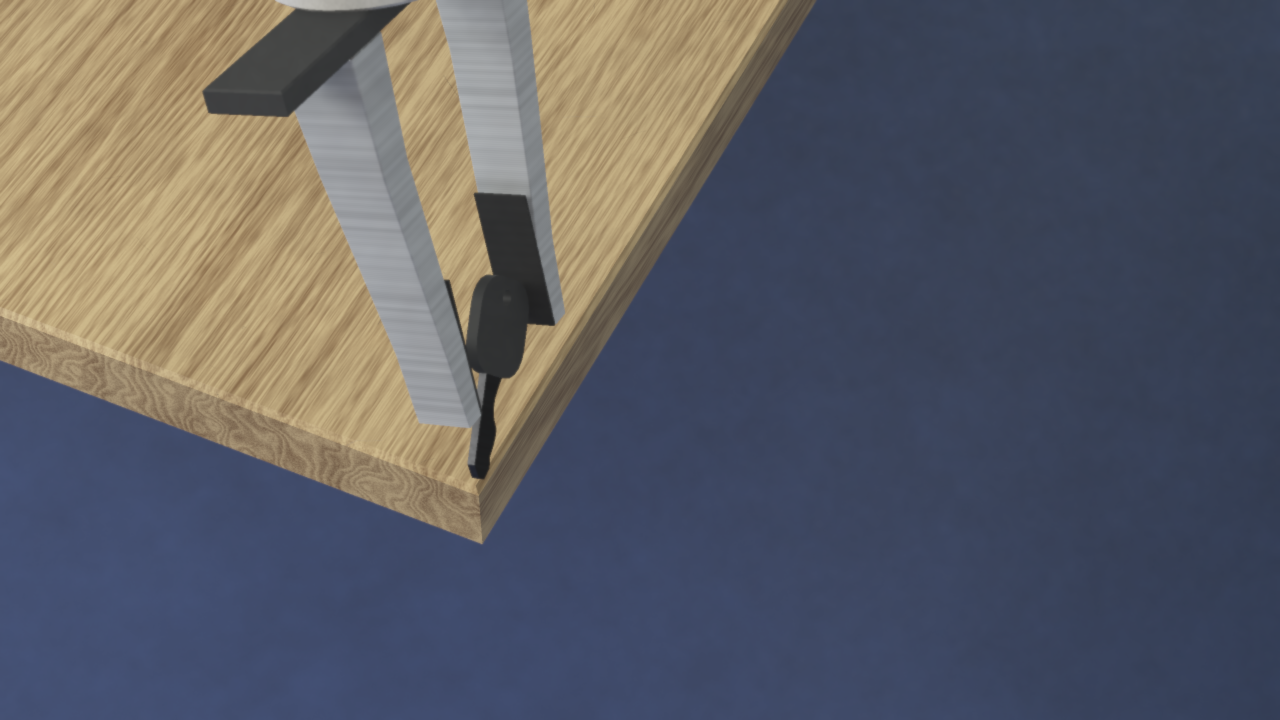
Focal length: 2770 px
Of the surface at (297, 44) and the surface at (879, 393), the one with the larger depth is the surface at (879, 393).
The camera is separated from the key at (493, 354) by 26.5 inches.
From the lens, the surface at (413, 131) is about 37.6 inches away.
